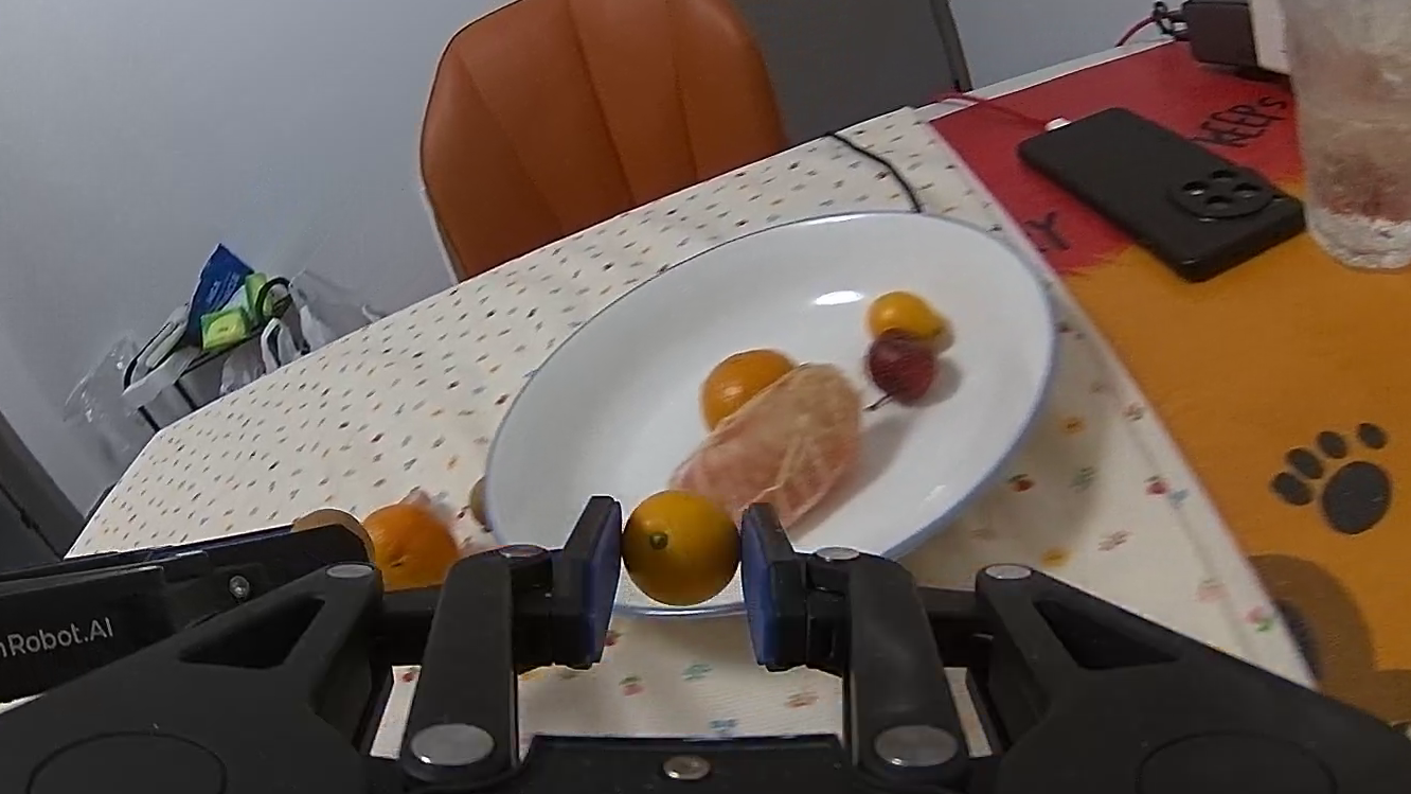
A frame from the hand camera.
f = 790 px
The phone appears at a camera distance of 28.8 centimeters.
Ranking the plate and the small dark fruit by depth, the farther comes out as the plate.
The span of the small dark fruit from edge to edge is 2.6 centimeters.
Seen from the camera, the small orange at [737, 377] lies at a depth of 27.3 centimeters.
